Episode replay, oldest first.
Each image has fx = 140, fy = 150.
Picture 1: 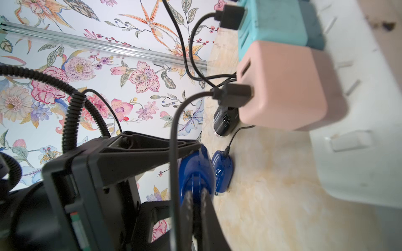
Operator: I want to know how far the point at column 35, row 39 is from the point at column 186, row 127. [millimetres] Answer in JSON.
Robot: {"value_mm": 807}
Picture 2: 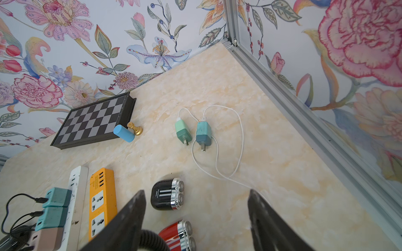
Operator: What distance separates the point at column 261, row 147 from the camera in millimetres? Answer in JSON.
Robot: {"value_mm": 303}
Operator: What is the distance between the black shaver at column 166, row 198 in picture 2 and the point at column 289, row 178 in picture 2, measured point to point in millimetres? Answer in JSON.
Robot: {"value_mm": 239}
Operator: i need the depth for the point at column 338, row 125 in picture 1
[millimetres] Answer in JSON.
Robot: {"value_mm": 73}
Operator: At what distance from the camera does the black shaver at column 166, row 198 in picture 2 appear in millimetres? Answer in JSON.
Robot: {"value_mm": 286}
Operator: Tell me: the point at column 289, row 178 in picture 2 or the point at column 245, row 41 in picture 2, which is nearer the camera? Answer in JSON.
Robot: {"value": "point at column 289, row 178 in picture 2"}
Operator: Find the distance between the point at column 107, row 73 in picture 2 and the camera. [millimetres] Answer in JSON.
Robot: {"value_mm": 552}
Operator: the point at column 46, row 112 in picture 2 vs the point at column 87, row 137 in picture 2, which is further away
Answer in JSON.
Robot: {"value": "point at column 46, row 112 in picture 2"}
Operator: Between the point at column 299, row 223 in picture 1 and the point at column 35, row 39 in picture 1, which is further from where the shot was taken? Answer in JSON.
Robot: {"value": "point at column 35, row 39 in picture 1"}
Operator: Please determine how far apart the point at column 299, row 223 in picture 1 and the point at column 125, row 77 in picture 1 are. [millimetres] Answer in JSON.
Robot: {"value_mm": 764}
